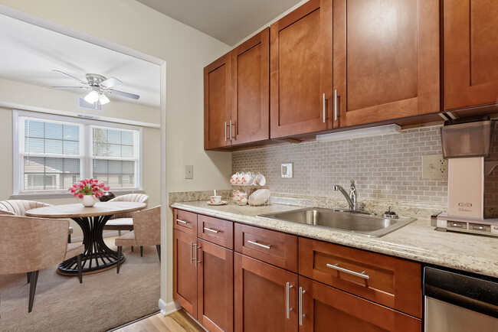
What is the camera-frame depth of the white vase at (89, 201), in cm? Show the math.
Edge pixels: (80, 200), (97, 200)
Physical size parallel to the image plane ≈ 21.2 cm
Apparent size = 97 - 80 = 17 px
Focal length ≈ 240 px
Distance from the camera = focal length * physical size / apparent size = 240 * 21.2 / 17 = 299.3 cm
